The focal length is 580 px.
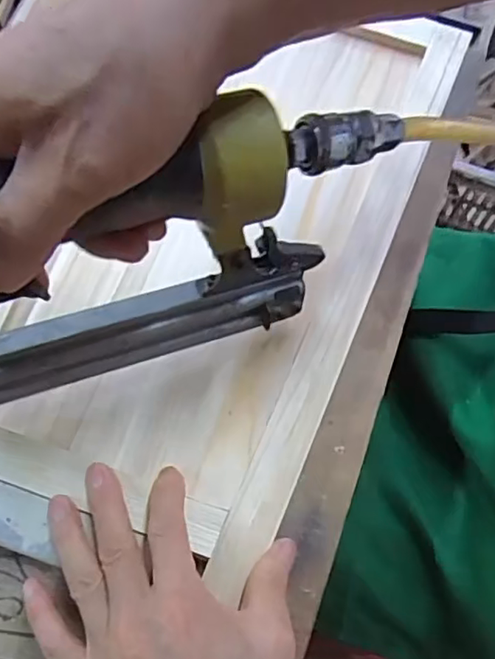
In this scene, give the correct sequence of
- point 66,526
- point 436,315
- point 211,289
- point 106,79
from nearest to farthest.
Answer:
point 106,79
point 66,526
point 211,289
point 436,315

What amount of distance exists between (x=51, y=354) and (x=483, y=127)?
0.801ft

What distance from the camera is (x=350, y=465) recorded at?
33.5 centimetres

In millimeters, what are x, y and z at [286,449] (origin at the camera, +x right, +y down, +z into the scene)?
(21, 72, 322)

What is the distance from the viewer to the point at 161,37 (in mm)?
192

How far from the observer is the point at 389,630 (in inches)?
15.85

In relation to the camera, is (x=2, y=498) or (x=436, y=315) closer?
(x=2, y=498)

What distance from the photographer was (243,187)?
0.242 meters

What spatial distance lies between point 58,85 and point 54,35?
1.3 cm

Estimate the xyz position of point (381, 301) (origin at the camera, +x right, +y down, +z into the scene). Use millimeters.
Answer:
(86, -12, 392)

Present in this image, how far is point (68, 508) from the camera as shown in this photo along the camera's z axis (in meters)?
0.285

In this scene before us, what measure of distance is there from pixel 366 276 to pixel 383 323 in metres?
0.033

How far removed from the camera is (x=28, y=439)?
1.014 ft

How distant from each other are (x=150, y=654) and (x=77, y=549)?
67mm

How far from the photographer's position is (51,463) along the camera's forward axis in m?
0.303

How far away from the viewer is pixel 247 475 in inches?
12.34

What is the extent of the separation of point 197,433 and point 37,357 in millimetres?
99

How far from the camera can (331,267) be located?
1.266ft

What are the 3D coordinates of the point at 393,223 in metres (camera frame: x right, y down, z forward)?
(0.092, -0.060, 0.392)

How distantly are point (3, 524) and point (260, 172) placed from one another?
0.214 meters

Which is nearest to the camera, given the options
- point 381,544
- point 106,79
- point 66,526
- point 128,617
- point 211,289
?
point 106,79

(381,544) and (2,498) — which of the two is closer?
(2,498)
